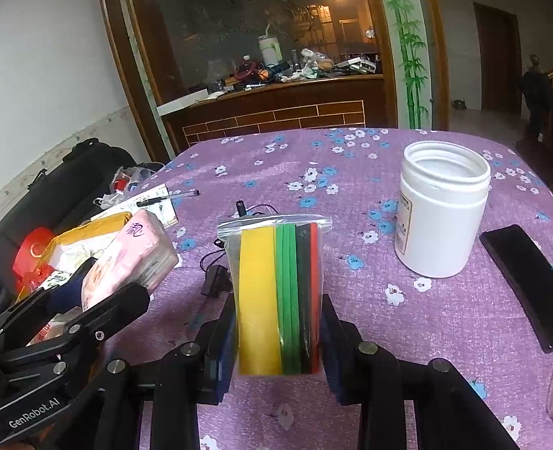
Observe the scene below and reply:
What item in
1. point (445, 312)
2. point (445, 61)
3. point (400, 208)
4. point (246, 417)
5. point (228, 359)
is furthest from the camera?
point (445, 61)

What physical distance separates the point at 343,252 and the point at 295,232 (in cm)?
14.3

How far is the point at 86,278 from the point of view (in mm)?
135

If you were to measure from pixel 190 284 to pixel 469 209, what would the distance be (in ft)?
0.914

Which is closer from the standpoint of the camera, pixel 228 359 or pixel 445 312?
pixel 228 359

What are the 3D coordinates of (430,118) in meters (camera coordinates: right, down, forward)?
(0.753, -0.532, 0.996)

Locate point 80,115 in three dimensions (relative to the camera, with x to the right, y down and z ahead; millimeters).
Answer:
(-1251, -720, 1152)

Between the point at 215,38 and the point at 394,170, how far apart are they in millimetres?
1283

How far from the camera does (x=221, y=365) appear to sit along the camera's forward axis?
0.071 meters

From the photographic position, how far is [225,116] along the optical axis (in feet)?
3.791

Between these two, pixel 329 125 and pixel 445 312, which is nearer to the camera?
pixel 445 312

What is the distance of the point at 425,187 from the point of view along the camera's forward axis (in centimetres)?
16.5

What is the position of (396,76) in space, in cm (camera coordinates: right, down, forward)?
(53.3, -67.1, 89.9)

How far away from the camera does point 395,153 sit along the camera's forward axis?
1.386 feet

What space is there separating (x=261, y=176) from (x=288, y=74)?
2.743 ft

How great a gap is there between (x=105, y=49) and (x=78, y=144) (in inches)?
30.64

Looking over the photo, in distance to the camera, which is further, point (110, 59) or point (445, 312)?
point (110, 59)

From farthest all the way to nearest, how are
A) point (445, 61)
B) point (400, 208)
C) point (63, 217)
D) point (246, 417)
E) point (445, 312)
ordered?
point (63, 217), point (445, 61), point (400, 208), point (445, 312), point (246, 417)

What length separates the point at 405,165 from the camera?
0.607 feet

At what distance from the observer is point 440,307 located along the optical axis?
178mm

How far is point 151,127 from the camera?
1.471 m

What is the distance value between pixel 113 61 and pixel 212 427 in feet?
6.871

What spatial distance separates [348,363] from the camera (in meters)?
0.071
